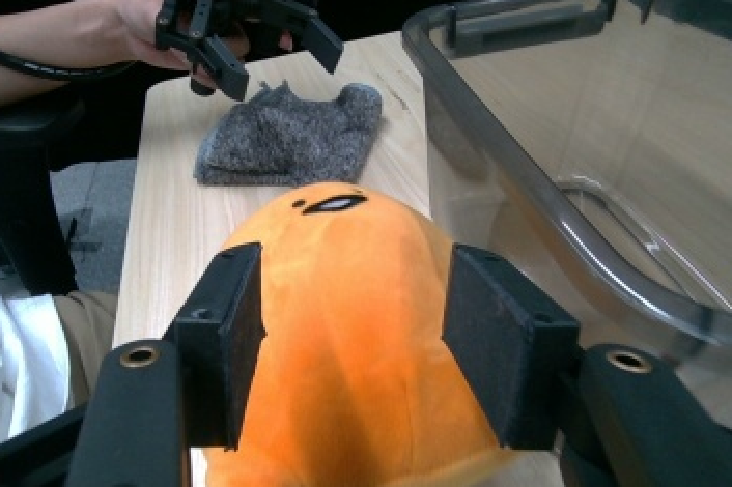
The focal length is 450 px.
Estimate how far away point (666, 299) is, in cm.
9.9
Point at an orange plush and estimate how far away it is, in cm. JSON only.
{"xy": [363, 421], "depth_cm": 12.7}
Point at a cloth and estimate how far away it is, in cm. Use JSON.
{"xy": [287, 139], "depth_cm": 35.4}
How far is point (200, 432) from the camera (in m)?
0.074
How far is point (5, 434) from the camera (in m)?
0.304
